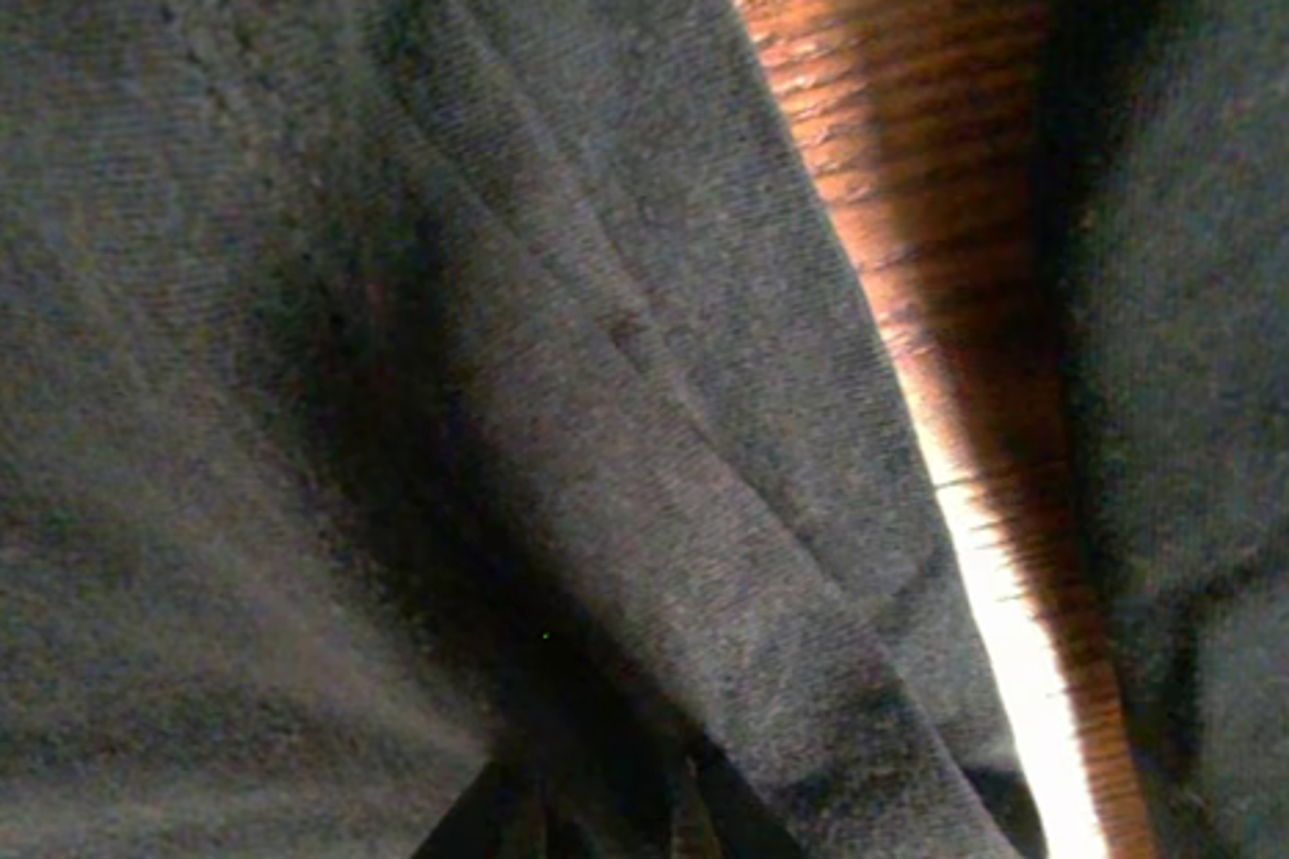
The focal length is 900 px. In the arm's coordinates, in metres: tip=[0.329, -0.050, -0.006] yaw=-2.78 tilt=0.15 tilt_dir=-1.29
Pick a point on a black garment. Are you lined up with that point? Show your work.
Black garment: at (1268, 172)
Spot straight below the gripper: (605, 798)
Error right in the image ≈ 0.043 m
Error up in the image ≈ 0.062 m
Image right, in the arm's axes = (cos(yaw), sin(yaw)) = (cos(-2.78), sin(-2.78)) = (-0.935, -0.354)
Image up, in the arm's axes = (-sin(yaw), cos(yaw)) = (0.354, -0.935)
Move = error right × image right + error up × image up = 0.043 × (-0.935, -0.354) + 0.062 × (0.354, -0.935) = (-0.018, -0.073) m
Target = tip + move = (0.329, -0.050) + (-0.018, -0.073) = (0.311, -0.123) m
Length of the move = √((-0.018)² + (-0.073)²) = 0.075 m
Lined up (within 0.02 m)? 0.075 ≥ 0.02, so no
